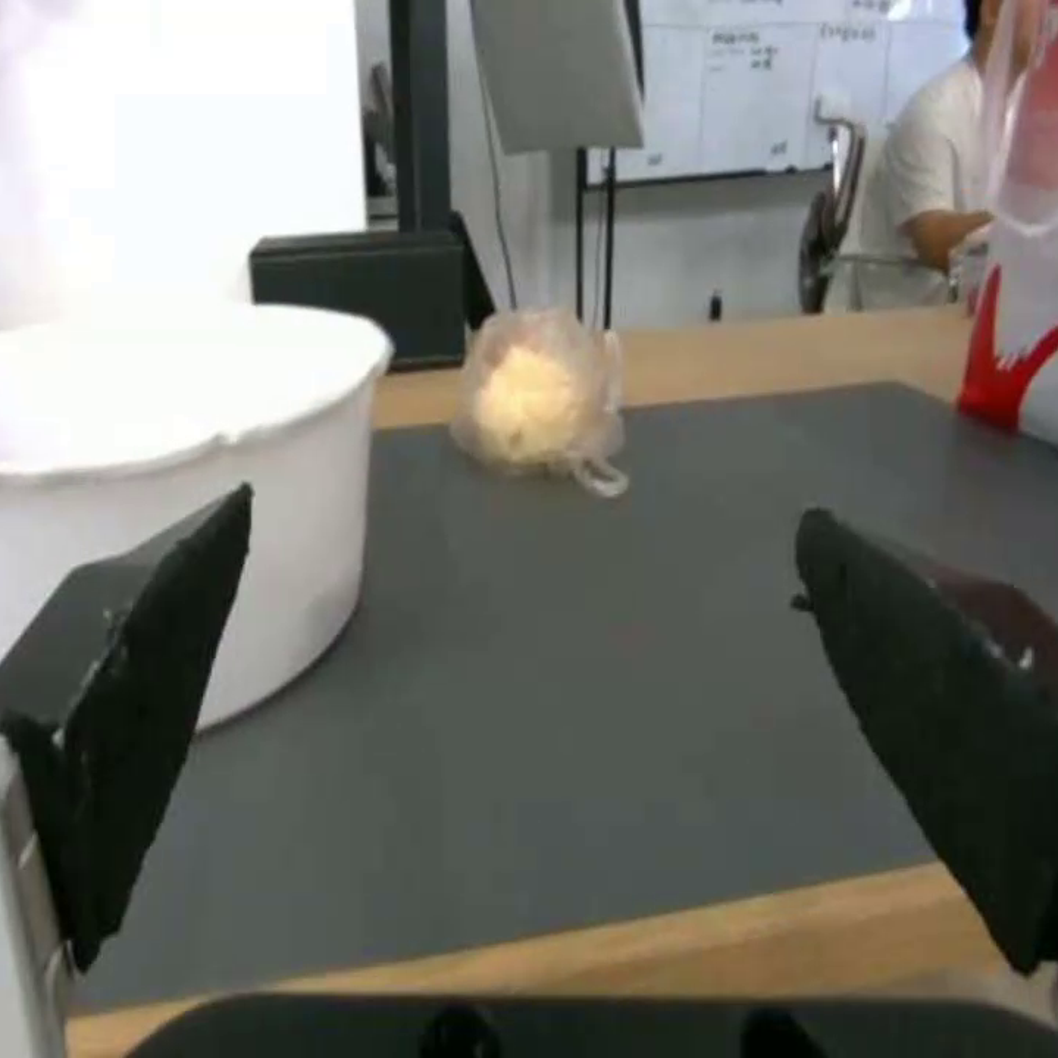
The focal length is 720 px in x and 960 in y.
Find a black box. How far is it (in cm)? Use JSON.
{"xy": [391, 276], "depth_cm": 68.5}
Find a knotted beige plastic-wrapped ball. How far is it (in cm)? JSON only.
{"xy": [534, 409], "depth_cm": 45.7}
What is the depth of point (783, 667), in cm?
29.8
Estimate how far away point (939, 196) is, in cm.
192.4
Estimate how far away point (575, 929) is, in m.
0.204
